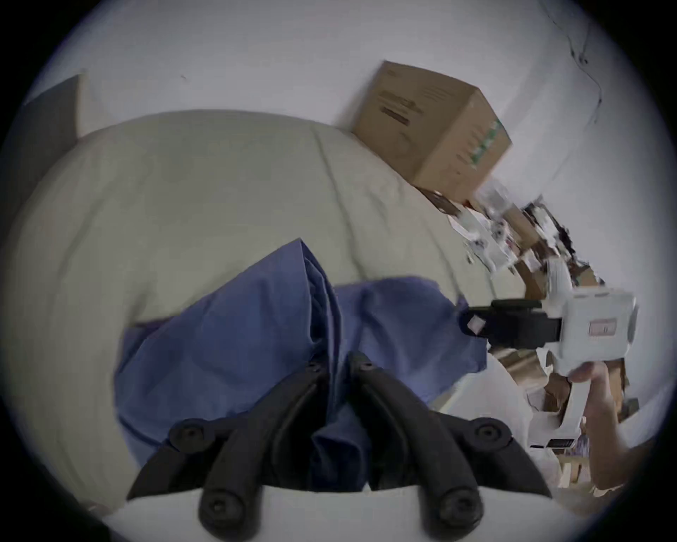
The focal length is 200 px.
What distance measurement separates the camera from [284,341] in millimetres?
146

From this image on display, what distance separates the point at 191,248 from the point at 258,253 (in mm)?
88

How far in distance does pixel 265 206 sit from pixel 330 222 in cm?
11.3

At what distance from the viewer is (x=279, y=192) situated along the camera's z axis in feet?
1.10

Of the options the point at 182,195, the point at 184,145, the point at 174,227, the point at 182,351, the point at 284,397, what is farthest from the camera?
the point at 184,145

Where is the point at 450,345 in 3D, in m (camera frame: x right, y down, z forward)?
(0.132, 0.087, 0.203)

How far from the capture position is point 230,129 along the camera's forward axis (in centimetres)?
45.8

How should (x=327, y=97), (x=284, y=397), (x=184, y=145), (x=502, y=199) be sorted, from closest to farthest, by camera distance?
1. (x=284, y=397)
2. (x=184, y=145)
3. (x=327, y=97)
4. (x=502, y=199)

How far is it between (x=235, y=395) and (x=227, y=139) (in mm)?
575

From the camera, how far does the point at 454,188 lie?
82.1cm

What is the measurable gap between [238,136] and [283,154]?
0.17 meters

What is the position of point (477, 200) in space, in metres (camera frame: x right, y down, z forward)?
(0.878, -0.450, 1.023)

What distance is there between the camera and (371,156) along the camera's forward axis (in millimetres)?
742

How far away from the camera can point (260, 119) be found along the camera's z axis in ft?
1.98

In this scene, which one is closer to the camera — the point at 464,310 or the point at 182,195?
the point at 464,310

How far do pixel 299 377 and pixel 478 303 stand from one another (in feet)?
1.49

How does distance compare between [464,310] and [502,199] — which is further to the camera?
[502,199]

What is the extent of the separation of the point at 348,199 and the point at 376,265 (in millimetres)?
180

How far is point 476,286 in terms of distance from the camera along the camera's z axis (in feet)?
1.40

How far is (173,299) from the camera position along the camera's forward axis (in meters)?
0.16

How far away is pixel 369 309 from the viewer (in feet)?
0.73

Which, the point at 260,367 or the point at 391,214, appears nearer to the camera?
the point at 260,367

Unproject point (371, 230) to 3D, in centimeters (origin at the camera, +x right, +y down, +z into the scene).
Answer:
(6.1, -7.8, 37.1)
